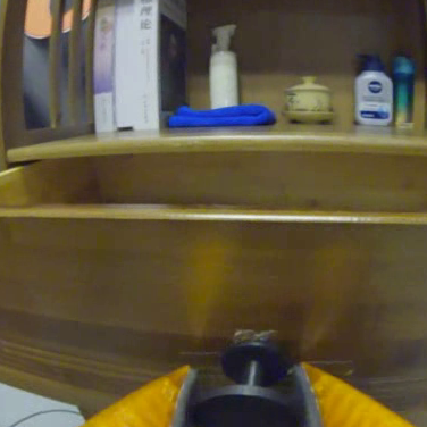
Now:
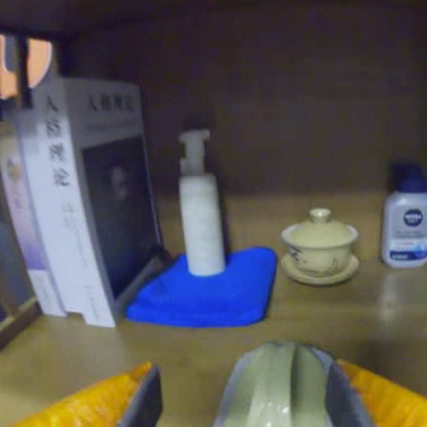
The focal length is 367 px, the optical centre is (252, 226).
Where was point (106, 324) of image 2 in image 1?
[152, 127]
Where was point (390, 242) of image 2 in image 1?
[359, 105]
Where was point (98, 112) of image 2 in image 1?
[170, 1]
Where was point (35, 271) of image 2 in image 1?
[102, 94]
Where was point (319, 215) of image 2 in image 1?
[308, 79]
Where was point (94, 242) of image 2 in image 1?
[158, 68]
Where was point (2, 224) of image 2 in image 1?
[88, 59]
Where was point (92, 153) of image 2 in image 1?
[164, 20]
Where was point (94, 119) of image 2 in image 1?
[168, 3]
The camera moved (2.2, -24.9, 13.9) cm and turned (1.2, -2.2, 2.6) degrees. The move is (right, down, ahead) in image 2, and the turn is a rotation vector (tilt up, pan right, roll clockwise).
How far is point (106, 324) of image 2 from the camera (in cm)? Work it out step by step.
Match in image 1: (152, 127)
Lens distortion: too large to triangulate
Depth ≈ 33.5 cm
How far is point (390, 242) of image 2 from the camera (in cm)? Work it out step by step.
Match in image 1: (359, 105)
Lens distortion: too large to triangulate
Depth ≈ 42.3 cm
